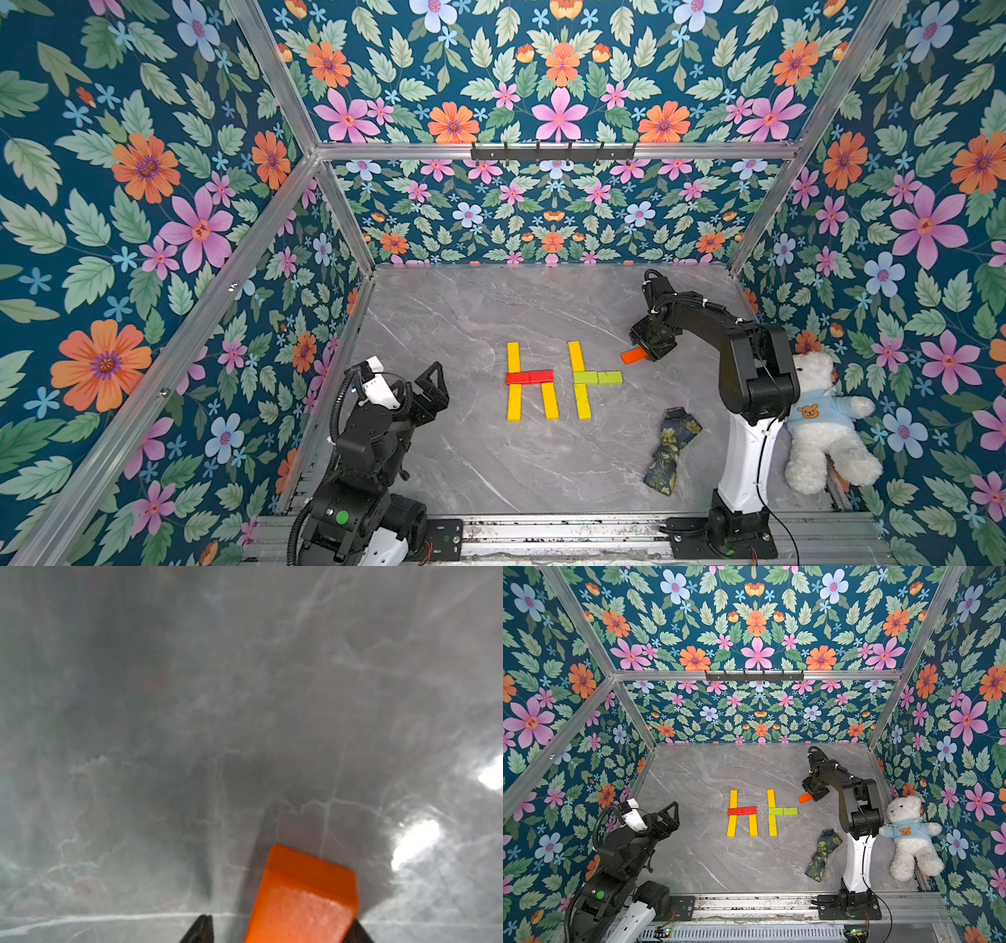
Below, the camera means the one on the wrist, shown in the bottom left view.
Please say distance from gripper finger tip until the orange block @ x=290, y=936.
17 millimetres
